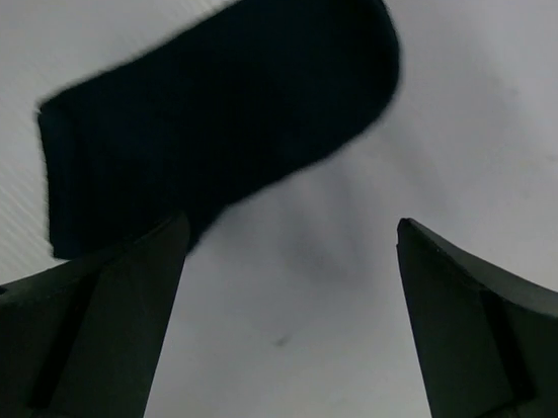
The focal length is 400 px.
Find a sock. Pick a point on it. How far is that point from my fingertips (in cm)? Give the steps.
Where the fingertips would meet: pixel (291, 224), depth: about 14.9 cm
Sock: pixel (255, 93), depth: about 18.3 cm
Ahead = object depth - fingertip depth = 18.3 - 14.9 = 3.4 cm
Right of the fingertips: about -1.8 cm
Down from the fingertips: about -5.6 cm
Total distance = sqrt(ahead^2 + right^2 + down^2) = sqrt(3.4^2 + (-1.8)^2 + (-5.6)^2) = 6.8 cm
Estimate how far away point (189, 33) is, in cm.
17.3
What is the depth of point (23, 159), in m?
0.182
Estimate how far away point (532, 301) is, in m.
0.074
